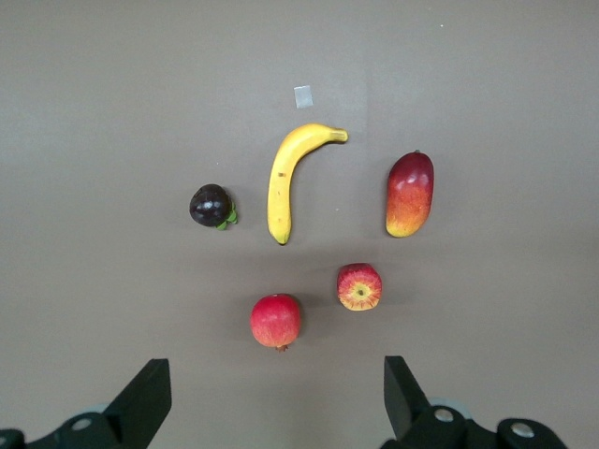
**Question:** Where does the fruit at x=410, y=181 sit, left or right, with respect to the gripper?
**Answer:** right

**Question:** Sideways distance, fingertips to the banana, in metres?
**Answer:** 0.022 to the right

**Question:** Is the fruit at x=410, y=181 still farther away than 0.4m along the line the tool tip is pointing? True or false?
**Answer:** False

**Question:** To point directly at the fruit at x=410, y=181, which way does the arm need to shift in the wrist camera view, upward or downward?
**Answer:** up

**Question:** If I'm looking through this camera, how far away is the banana, in metres? Just the number.
**Answer:** 0.505

